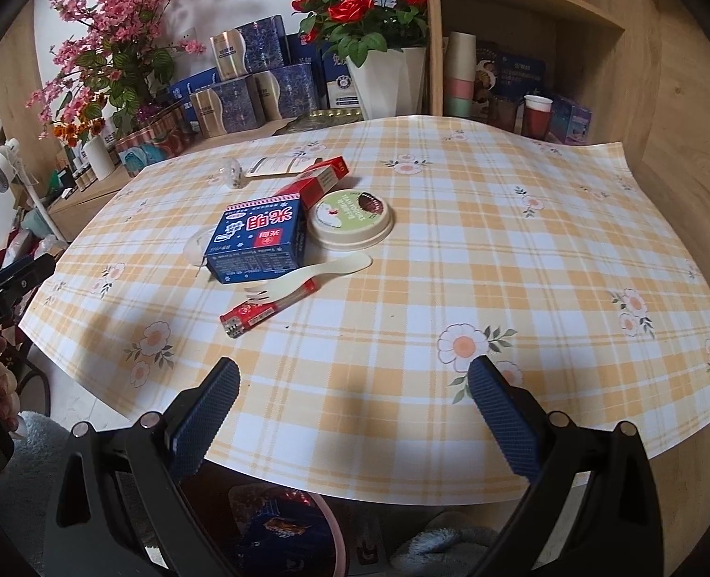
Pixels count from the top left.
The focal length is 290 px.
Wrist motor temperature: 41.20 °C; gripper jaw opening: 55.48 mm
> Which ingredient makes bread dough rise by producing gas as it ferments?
Yeast
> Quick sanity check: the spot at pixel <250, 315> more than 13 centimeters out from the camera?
Yes.
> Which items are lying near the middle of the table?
A blue box, a round green-topped lid, a pale fork-like utensil, and red packages
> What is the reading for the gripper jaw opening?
55.48 mm
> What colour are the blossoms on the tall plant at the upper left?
Pink
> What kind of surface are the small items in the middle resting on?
They are on a table covered with a checked, floral-patterned cloth.
